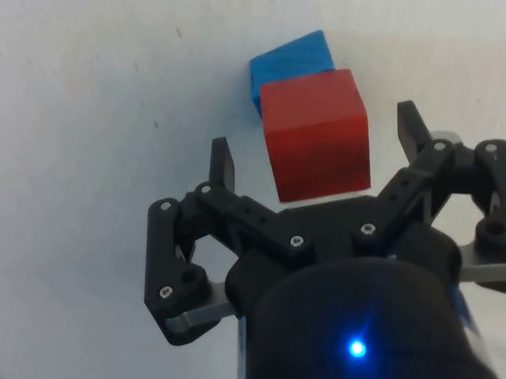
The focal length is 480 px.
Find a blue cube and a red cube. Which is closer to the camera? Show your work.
Blue cube: pixel (288, 66), depth ≈ 27.6 cm
Red cube: pixel (314, 132), depth ≈ 22.5 cm
Comparison: 22.5 < 27.6
Answer: red cube
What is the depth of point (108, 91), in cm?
32.0
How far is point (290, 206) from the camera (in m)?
0.391
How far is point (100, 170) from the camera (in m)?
0.362
